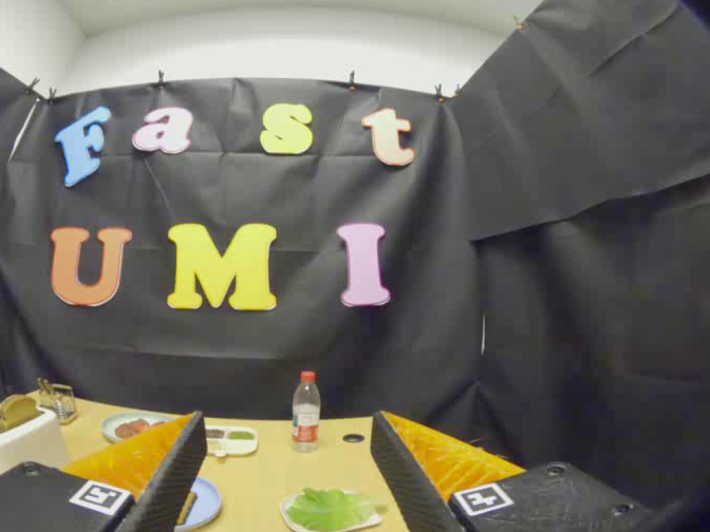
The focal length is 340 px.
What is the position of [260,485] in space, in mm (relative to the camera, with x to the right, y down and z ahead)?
(-165, 499, 516)

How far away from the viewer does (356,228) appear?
1161mm

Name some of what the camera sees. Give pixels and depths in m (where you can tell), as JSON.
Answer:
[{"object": "toaster", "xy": [2, 438]}, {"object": "leafy greens", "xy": [334, 509], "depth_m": 0.428}]

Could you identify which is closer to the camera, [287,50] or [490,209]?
[490,209]

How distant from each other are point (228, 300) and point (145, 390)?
0.469 meters

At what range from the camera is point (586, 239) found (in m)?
0.730

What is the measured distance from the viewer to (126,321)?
927 millimetres

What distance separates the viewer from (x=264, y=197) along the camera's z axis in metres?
1.108

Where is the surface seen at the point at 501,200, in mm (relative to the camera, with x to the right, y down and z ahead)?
(496, -248, 1044)

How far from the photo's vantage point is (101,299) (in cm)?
91.1

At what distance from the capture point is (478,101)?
110.0 cm

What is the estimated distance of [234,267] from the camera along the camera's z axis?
1.061 metres

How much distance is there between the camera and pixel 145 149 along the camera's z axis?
3.292 ft

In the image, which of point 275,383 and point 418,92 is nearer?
point 275,383

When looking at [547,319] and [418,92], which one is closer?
[547,319]

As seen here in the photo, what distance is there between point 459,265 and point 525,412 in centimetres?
62.6

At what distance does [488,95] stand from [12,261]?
1.892 m

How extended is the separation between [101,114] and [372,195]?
116.7 centimetres
